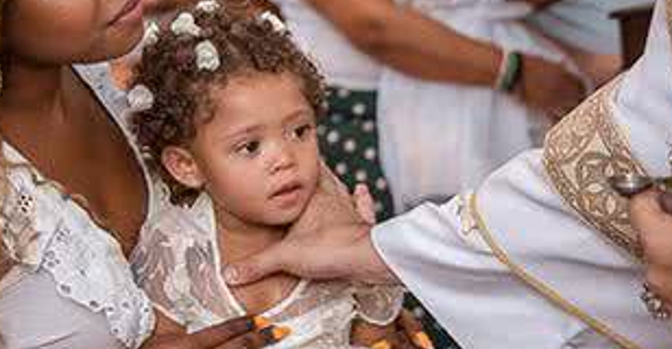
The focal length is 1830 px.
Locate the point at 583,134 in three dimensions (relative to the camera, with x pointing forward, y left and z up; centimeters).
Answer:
(268, -36, 6)

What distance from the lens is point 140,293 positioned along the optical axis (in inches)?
105

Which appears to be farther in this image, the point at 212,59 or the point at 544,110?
the point at 544,110

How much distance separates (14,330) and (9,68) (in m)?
0.39

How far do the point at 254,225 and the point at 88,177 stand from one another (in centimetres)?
29

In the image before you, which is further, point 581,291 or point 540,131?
point 540,131

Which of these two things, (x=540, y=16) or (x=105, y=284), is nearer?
(x=105, y=284)

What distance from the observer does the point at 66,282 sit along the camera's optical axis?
255 centimetres

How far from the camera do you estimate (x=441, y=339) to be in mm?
4403

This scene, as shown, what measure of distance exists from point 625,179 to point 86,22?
827 millimetres

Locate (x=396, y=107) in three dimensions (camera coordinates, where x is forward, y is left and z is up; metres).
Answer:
(4.71, -0.15, 0.17)

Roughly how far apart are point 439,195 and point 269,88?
1836 mm

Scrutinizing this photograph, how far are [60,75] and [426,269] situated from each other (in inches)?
25.1

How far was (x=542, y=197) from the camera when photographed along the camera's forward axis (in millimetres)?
2711

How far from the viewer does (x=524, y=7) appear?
501 cm

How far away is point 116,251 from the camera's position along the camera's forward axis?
2.65 m

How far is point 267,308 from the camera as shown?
2.87 metres

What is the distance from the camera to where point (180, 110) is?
2857mm

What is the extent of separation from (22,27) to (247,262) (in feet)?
1.68

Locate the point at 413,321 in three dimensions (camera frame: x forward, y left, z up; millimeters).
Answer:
(2943, -123, -235)

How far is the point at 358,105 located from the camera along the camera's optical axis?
15.5 ft
